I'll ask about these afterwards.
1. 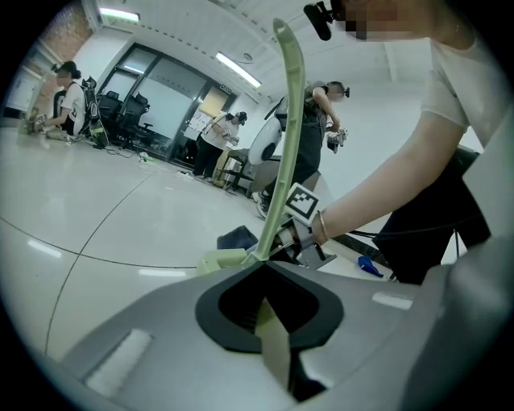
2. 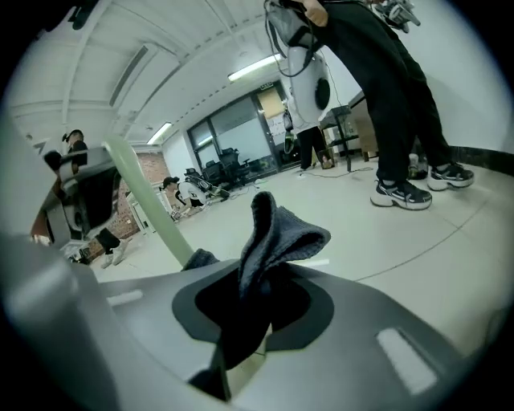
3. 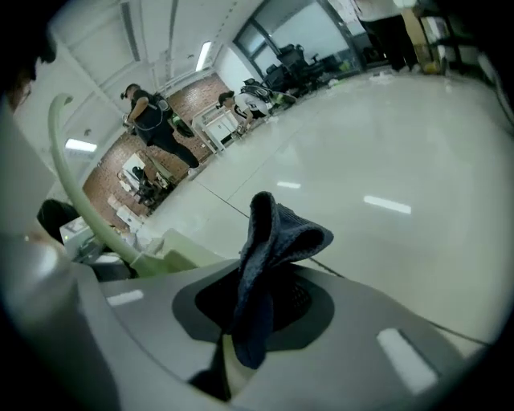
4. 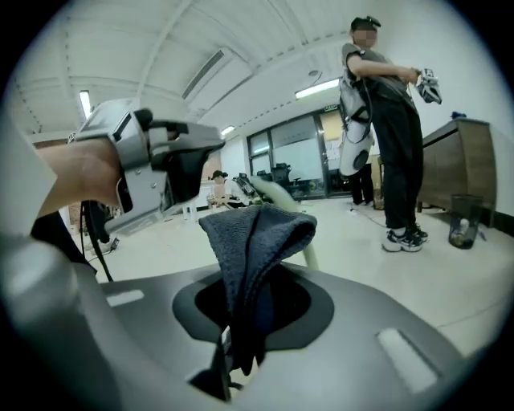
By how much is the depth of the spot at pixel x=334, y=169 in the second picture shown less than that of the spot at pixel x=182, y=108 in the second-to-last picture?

1.731 meters

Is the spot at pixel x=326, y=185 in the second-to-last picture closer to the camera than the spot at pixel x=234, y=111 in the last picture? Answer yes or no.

Yes

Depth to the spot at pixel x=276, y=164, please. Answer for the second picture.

3.319 meters

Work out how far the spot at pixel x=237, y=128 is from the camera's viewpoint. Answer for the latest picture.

3.970 meters

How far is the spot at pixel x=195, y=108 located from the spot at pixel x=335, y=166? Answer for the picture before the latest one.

4.819 meters

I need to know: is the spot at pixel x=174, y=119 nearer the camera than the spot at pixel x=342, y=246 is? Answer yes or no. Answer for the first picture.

No

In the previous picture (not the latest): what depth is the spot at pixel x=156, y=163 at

2.713 meters

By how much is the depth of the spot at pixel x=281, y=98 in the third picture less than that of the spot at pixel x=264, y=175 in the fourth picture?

2.563 meters

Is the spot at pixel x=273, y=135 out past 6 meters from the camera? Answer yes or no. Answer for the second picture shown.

No

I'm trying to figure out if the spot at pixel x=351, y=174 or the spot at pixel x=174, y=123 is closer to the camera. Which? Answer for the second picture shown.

The spot at pixel x=351, y=174

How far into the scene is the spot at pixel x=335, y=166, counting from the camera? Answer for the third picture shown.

0.197 meters

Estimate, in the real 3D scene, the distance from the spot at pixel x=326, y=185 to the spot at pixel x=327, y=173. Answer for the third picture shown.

0.032 meters

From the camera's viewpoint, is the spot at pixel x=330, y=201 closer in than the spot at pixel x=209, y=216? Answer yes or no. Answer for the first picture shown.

No

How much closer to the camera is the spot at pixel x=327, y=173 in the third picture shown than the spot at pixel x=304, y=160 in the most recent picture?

3.143 meters

